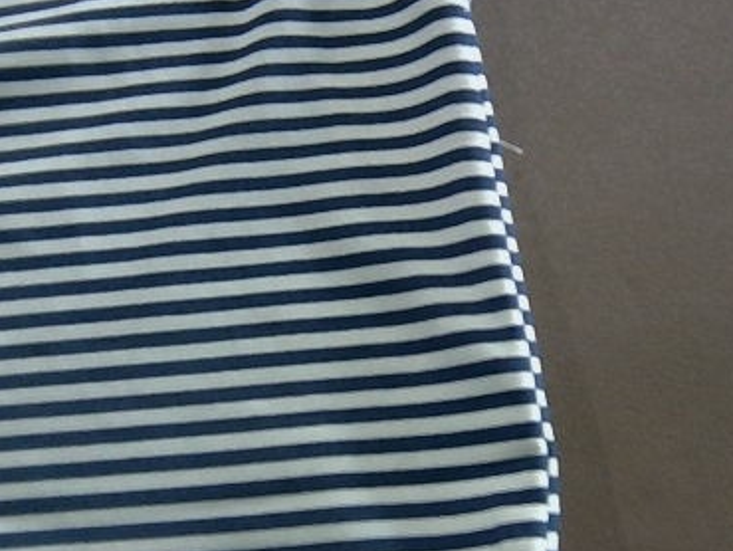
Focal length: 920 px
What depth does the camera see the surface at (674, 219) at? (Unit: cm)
18.3 centimeters.
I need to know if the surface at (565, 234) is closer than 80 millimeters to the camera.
No
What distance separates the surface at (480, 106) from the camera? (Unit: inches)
Close to 7.5 inches.
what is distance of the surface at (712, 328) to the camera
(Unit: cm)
Depth: 17.5 centimeters.
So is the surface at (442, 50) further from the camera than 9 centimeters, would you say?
Yes
